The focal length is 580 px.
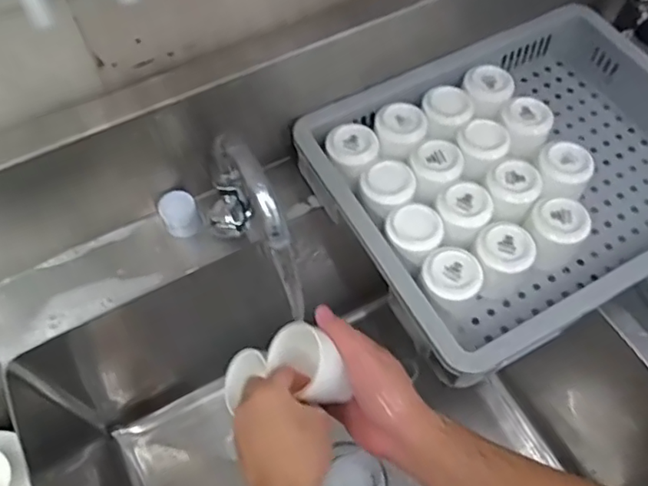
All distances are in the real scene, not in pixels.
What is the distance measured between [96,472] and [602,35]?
36.62 inches

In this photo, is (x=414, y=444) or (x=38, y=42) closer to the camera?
(x=414, y=444)

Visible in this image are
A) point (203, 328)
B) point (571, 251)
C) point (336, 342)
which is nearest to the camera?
point (336, 342)

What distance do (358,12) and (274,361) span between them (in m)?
0.408

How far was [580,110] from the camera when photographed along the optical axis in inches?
31.22

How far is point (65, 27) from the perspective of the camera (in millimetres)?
533

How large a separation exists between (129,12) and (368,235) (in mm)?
316

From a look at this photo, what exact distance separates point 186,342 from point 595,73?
779 mm

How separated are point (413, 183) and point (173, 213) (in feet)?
0.918

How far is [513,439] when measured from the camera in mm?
923

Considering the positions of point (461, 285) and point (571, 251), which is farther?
point (571, 251)

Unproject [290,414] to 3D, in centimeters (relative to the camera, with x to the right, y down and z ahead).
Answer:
(-2.8, 14.1, 48.1)

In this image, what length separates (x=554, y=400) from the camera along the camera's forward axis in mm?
907

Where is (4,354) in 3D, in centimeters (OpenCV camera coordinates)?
(-34.5, 12.0, 62.7)

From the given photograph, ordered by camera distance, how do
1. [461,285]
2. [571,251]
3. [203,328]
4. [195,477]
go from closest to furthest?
[461,285], [571,251], [195,477], [203,328]

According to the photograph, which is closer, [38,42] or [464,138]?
[38,42]

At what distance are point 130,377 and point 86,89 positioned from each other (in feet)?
1.771

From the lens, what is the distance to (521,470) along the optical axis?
422 mm

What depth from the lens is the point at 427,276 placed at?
0.602 m

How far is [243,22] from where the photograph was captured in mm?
599

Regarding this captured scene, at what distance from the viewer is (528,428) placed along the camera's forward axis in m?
0.925

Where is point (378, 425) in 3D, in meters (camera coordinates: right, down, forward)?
(0.046, 0.155, 0.495)

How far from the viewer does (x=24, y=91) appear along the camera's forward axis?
1.779 feet
